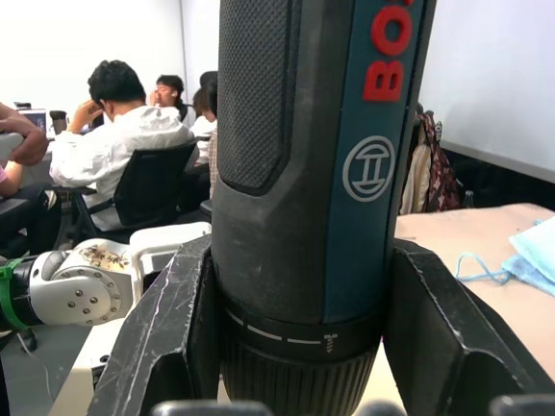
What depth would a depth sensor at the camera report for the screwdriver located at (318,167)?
~0.061 metres.
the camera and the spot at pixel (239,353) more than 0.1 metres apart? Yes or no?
No.
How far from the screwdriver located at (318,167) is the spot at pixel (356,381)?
~0.050 metres.
